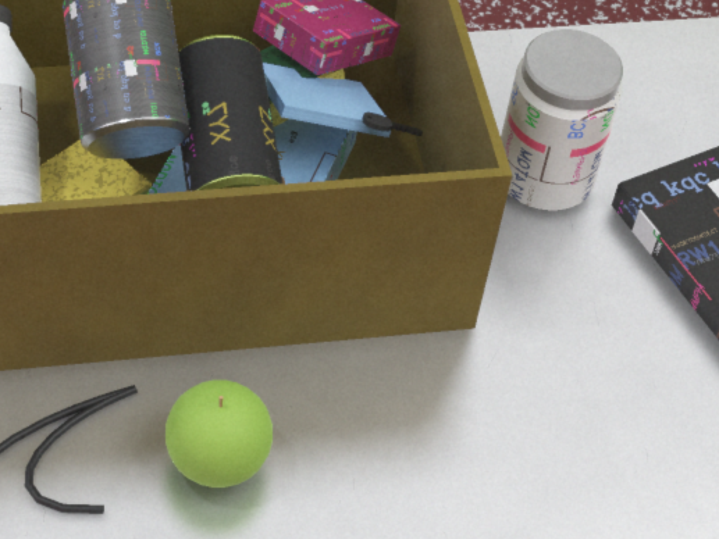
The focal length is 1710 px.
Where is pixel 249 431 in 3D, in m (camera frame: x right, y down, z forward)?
(-0.071, 0.105, 1.109)

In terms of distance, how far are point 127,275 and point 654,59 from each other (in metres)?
0.544

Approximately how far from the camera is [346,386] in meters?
1.209

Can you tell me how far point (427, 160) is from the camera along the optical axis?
132.5 cm

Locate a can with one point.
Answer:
(125, 67)

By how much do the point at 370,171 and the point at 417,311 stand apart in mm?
158

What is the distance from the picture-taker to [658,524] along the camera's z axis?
1.164 metres

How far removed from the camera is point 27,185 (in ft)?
3.847

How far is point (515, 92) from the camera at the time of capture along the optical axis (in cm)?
126.6

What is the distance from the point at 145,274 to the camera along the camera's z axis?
1133 mm

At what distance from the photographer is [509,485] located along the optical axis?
1.172m

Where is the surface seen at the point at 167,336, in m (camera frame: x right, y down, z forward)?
(-0.134, 0.047, 1.193)

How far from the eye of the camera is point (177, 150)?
4.183 ft

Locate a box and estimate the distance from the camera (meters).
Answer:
[326,28], 1.261 meters

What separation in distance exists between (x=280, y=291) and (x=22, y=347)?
0.597 ft
